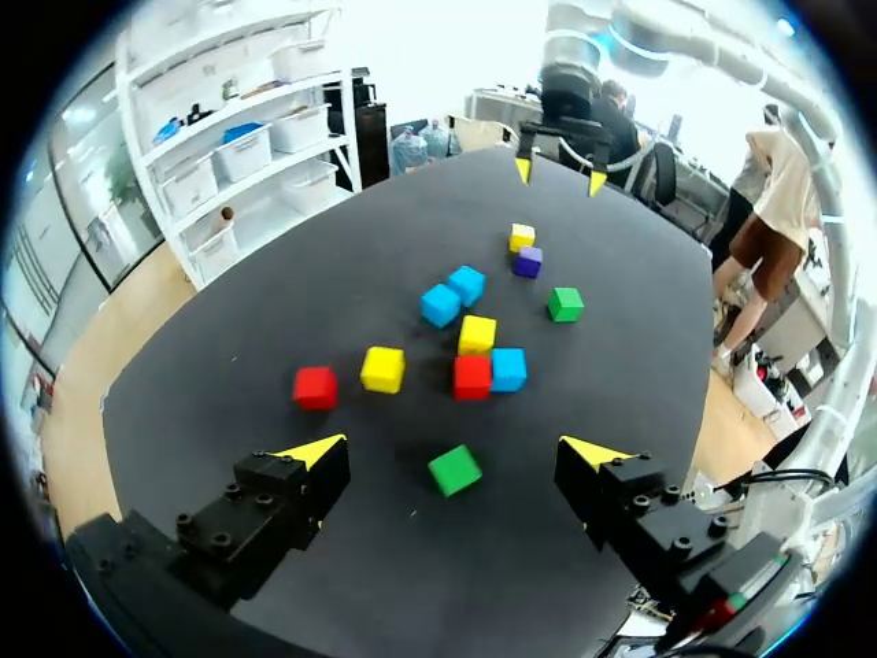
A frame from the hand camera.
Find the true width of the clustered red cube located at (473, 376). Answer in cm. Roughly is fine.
approximately 3 cm
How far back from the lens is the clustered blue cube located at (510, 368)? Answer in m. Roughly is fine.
approximately 0.26 m
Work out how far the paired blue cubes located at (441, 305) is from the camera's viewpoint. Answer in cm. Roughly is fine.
approximately 30 cm
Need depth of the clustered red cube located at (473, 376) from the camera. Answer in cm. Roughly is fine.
approximately 25 cm
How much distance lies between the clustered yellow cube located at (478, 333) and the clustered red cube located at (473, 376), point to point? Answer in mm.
approximately 47 mm
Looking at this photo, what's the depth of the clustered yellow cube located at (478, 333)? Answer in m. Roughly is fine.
approximately 0.28 m
